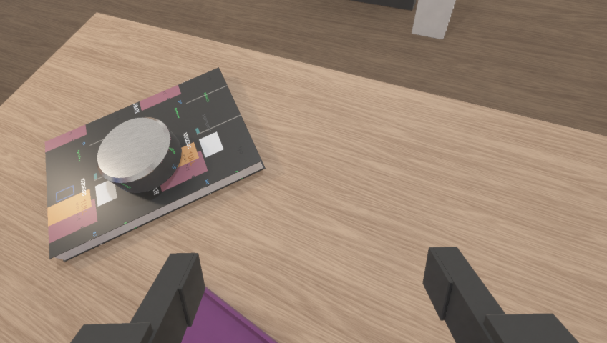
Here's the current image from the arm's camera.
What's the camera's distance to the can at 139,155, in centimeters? 33.5 centimeters
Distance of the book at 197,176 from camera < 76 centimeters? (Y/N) Y
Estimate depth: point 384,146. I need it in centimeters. 36.2 centimeters
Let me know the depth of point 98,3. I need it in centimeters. 206.2 centimeters
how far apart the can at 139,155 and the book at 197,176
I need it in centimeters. 6.3 centimeters
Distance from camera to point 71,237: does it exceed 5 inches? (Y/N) Y
